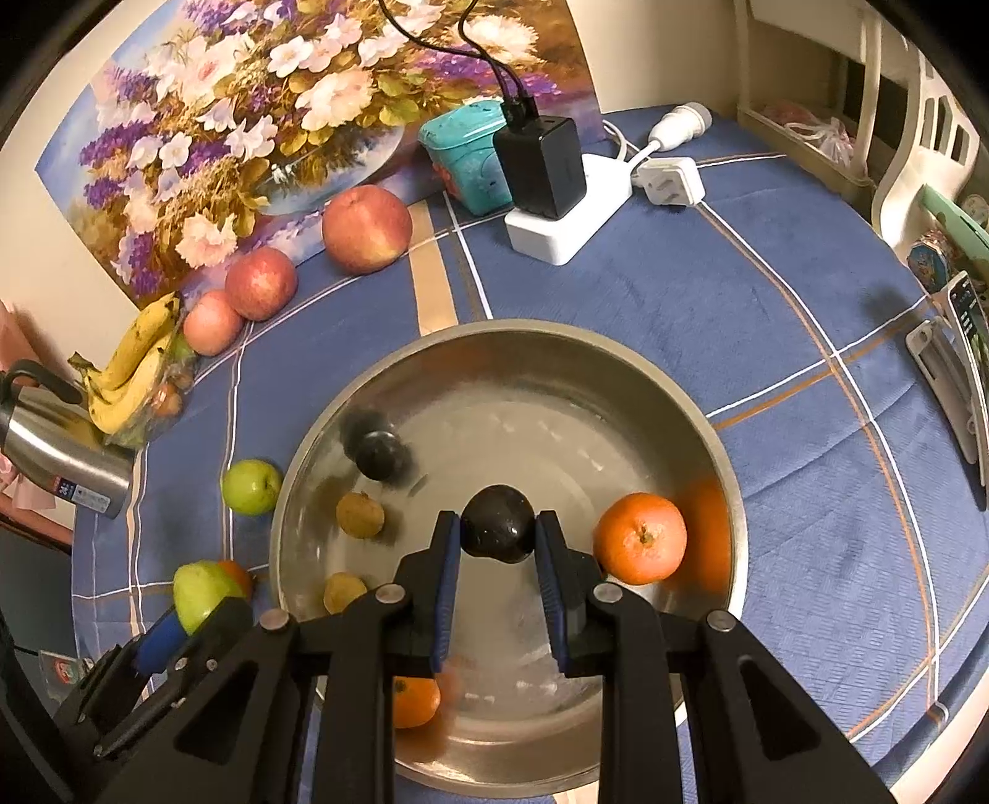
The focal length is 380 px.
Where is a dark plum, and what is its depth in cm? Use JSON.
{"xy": [497, 531], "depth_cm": 11.5}
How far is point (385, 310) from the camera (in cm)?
26.4
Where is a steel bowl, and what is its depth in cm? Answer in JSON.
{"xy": [711, 445], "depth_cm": 13.9}
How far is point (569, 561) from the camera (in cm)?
9.0
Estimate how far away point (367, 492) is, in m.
0.208
